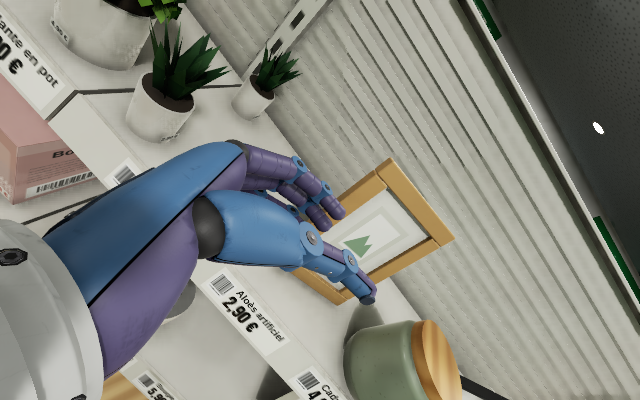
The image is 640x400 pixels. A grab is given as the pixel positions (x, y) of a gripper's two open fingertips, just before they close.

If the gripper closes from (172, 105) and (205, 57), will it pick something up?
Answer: Yes

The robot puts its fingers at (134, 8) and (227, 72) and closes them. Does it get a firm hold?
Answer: No

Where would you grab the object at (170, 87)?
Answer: [[143, 43], [225, 101]]

